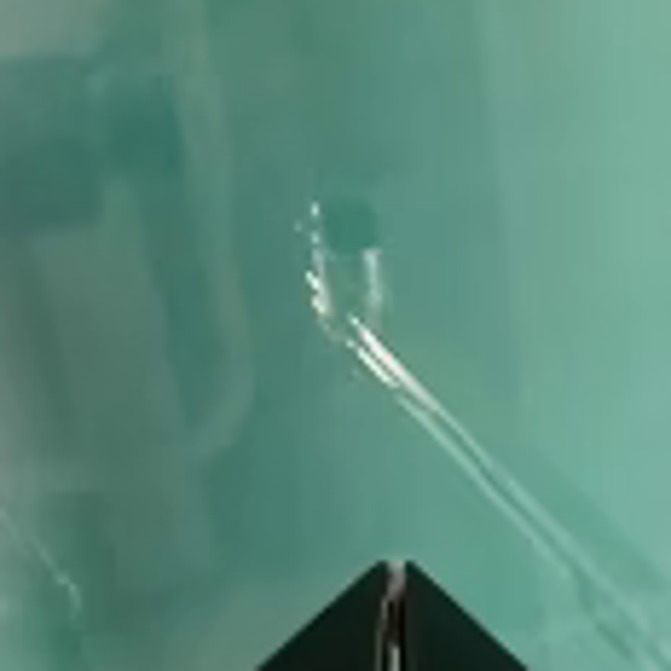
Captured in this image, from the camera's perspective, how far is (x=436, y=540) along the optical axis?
0.337 meters

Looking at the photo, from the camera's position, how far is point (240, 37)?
284mm

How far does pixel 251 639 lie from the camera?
33.1 centimetres

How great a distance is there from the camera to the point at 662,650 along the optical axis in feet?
1.209
